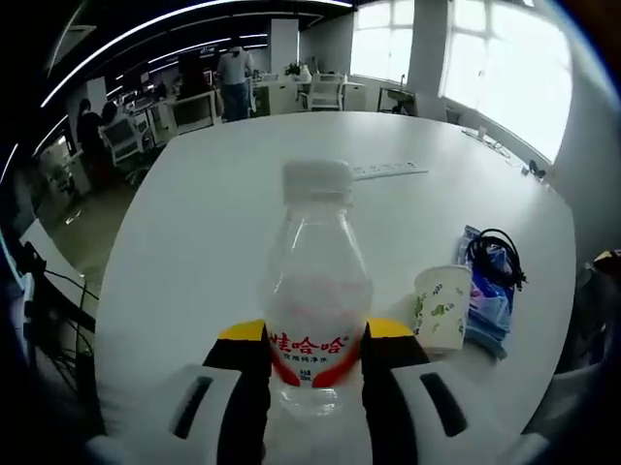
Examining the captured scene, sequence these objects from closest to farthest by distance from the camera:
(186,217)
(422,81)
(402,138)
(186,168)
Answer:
(186,217) < (186,168) < (402,138) < (422,81)

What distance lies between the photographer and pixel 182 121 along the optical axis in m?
1.364

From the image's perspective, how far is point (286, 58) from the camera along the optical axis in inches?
154.54

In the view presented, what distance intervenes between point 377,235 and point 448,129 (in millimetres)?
1174

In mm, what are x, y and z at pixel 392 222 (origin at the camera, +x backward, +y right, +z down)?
(-309, 120, -13)

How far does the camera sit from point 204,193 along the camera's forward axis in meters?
0.351

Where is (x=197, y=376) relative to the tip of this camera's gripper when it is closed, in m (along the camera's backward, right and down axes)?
(0.075, -0.040, 0.002)

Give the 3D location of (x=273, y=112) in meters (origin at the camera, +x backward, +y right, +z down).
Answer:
(-2.558, -0.628, -1.701)

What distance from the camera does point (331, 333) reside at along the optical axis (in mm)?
75

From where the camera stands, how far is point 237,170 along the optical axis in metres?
0.413

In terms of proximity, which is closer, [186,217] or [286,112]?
[186,217]

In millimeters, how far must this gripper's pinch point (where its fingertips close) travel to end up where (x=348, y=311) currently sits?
52

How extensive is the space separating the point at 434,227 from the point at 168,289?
0.413 m

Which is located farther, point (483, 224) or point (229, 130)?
point (229, 130)

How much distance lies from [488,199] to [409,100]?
8.584 ft

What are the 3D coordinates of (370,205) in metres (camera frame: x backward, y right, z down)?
(-0.337, 0.091, -0.042)

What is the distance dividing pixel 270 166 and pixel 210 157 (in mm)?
198

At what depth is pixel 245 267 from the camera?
240mm

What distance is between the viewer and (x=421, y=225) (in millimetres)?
308

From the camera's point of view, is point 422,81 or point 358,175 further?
point 422,81

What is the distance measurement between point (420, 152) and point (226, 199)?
0.563m

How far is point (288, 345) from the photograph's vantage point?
77 mm

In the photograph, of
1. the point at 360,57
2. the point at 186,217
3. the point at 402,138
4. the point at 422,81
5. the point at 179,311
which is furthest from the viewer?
the point at 360,57

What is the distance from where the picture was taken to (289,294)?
3.13 inches

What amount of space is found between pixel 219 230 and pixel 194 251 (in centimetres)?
5.2

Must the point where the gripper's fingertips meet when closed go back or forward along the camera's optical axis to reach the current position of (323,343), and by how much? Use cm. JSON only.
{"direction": "back", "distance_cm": 5.0}

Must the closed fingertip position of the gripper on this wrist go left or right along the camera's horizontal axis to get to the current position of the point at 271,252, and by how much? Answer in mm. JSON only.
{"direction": "left", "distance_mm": 56}
